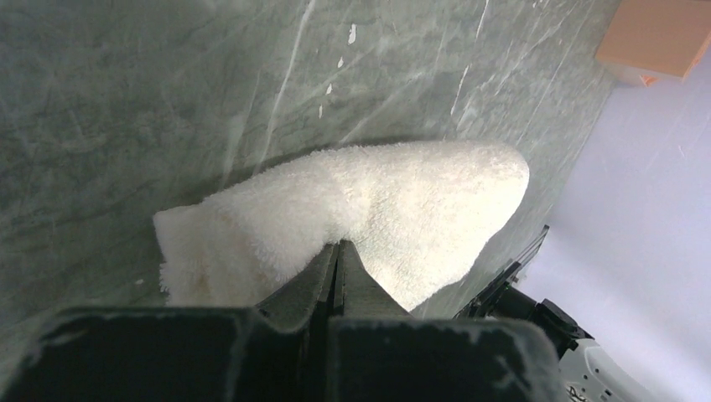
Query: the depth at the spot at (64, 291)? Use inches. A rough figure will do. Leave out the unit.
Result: 4
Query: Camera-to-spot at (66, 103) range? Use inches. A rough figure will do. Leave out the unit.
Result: 3
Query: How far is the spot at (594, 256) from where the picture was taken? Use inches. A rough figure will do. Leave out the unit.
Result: 30
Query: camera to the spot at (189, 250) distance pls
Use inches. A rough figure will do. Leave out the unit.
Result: 4
